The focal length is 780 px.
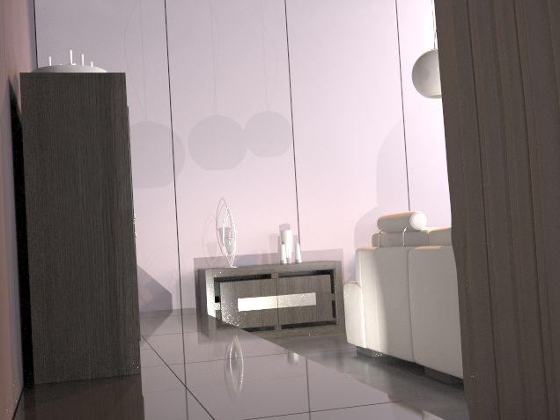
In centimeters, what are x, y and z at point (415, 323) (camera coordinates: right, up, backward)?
(69, -58, -399)

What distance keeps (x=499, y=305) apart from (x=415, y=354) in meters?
2.23

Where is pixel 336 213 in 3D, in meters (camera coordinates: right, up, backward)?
(0.47, -0.03, -6.52)

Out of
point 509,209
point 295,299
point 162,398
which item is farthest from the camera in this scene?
point 295,299

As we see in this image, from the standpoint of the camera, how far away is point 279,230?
6385 mm

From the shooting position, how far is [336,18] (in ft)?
21.7

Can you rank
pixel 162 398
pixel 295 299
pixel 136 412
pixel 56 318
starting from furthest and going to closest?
pixel 295 299
pixel 56 318
pixel 162 398
pixel 136 412

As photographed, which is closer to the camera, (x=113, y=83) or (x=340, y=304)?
(x=113, y=83)

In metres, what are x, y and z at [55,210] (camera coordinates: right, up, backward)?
(-0.78, 0.00, -2.71)

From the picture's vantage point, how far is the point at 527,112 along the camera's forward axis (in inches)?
66.7

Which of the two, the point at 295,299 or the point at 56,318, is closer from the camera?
the point at 56,318

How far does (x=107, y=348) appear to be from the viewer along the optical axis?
273 cm

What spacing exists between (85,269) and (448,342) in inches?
69.8

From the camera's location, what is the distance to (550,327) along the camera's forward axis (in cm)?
164

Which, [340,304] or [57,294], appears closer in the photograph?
[57,294]

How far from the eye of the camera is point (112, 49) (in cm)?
611

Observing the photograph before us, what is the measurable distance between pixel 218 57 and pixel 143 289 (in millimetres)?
1952

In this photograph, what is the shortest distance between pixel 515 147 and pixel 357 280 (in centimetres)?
312

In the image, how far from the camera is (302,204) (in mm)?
6446

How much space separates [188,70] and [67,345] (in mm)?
3899

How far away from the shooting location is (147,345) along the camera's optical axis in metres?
3.54

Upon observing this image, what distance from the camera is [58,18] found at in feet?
19.7

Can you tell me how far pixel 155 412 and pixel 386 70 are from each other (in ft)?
16.7
